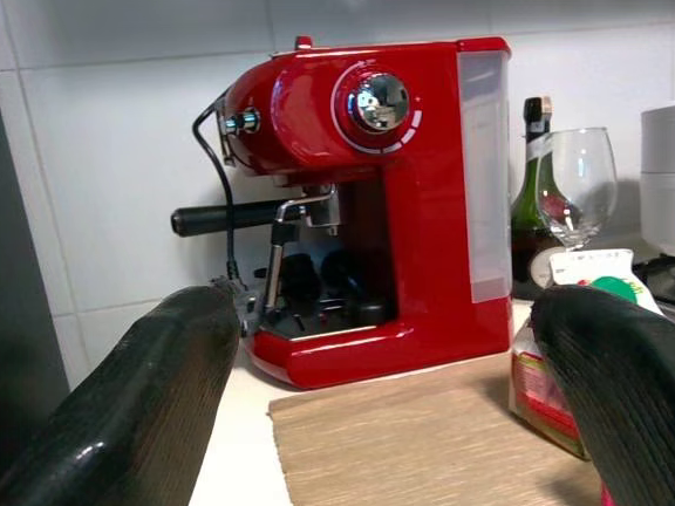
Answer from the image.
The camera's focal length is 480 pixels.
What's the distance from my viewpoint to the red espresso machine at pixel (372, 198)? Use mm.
430
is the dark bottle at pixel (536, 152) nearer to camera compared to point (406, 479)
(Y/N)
N
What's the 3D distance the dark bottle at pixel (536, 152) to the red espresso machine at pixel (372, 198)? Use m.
0.260
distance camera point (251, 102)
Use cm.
38.2
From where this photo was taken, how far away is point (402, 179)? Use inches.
15.6
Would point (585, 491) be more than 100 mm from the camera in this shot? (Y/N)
Y
